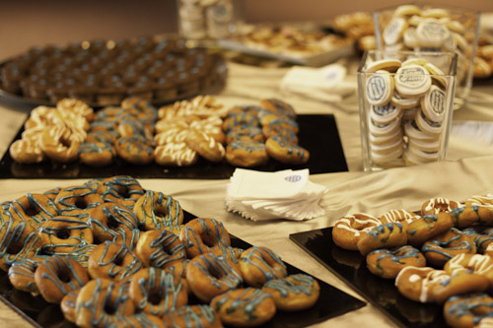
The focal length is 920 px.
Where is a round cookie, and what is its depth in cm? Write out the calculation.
Position in the image: (380, 88)
Edge pixels: (376, 105), (383, 71)
Size in pixels = sqrt((383 - 376)^2 + (105 - 71)^2) = 35 px
True size: about 5.0 cm
Distance from the camera = focal length * true size / size in pixels = 920 * 5.0 / 35 = 131.4 cm
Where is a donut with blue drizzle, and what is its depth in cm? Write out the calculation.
Position in the image: (245, 307)
Edge pixels: (211, 306), (275, 307)
Size in pixels = sqrt((275 - 211)^2 + (307 - 306)^2) = 64 px
True size: about 7.1 cm
Distance from the camera = focal length * true size / size in pixels = 920 * 7.1 / 64 = 102.1 cm
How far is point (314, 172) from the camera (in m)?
1.403
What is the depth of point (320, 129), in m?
1.588
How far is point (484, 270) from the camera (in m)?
1.033
